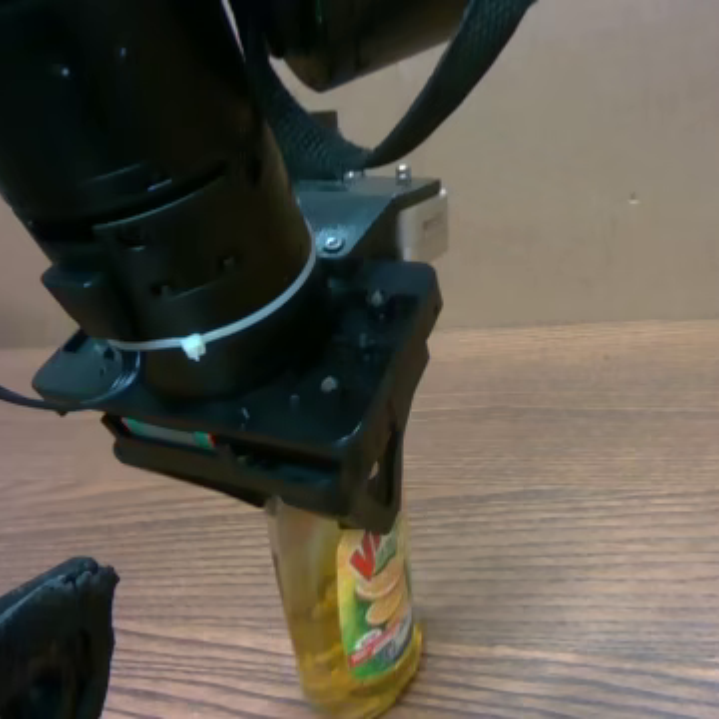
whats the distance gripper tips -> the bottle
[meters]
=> About 0.158 m.
